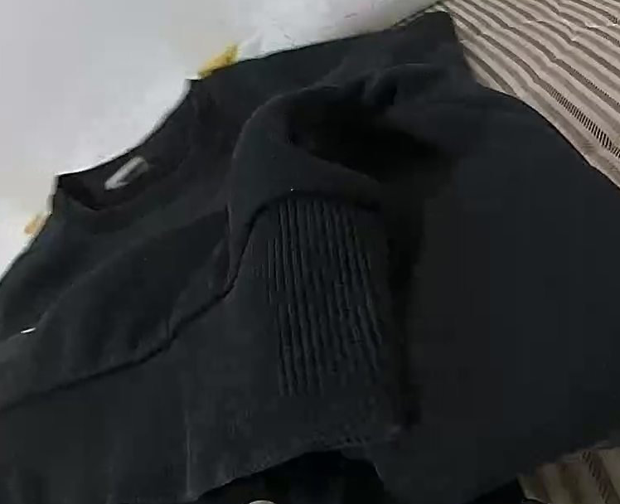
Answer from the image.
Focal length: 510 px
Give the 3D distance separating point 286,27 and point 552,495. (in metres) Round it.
0.35 metres
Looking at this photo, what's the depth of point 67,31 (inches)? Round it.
15 inches
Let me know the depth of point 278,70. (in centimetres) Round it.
34 centimetres
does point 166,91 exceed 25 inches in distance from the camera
no
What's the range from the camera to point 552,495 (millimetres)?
108 millimetres
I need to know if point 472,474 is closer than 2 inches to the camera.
no
